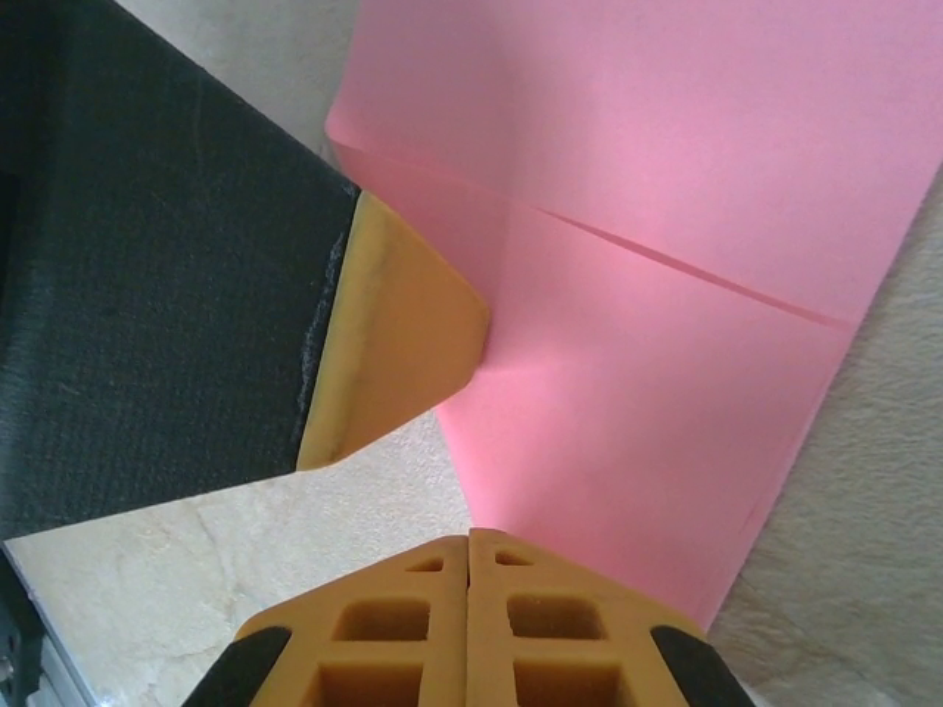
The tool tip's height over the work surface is 1.5cm.
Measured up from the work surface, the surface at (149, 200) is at 5.6cm.
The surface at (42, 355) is 6.5cm above the work surface.
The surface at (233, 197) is 4.9cm above the work surface.
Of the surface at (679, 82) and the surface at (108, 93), the surface at (108, 93) is higher.
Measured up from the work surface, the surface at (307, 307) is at 4.2cm.
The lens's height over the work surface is 8.6cm.
